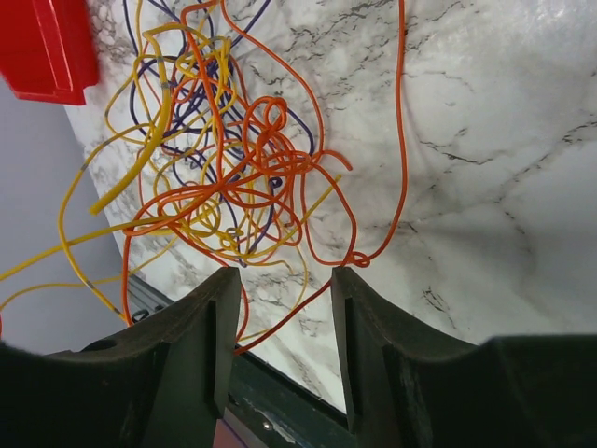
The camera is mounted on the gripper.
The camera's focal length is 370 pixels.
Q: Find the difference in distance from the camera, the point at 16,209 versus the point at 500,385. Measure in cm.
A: Approximately 57.3 cm.
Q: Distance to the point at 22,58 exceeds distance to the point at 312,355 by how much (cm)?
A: Approximately 15.9 cm.
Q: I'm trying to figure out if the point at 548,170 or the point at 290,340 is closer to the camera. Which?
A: The point at 548,170.
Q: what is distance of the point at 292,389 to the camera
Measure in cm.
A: Approximately 32.3 cm.
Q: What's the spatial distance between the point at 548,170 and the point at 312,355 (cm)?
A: Approximately 20.7 cm.
